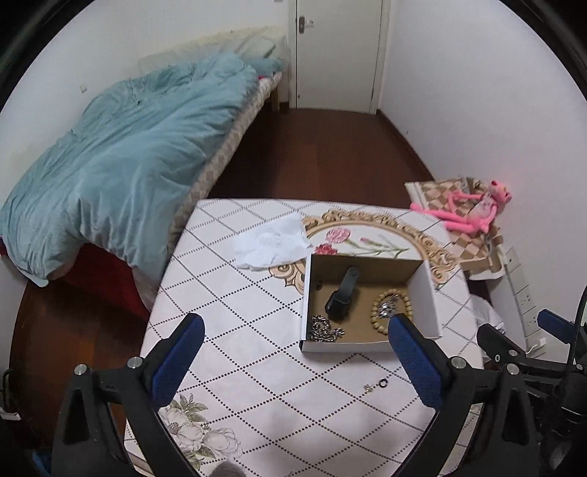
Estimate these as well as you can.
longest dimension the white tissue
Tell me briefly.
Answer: At full length, the white tissue measures close to 13.0 cm.
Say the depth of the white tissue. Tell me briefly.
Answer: The range from the camera to the white tissue is 39.0 cm.
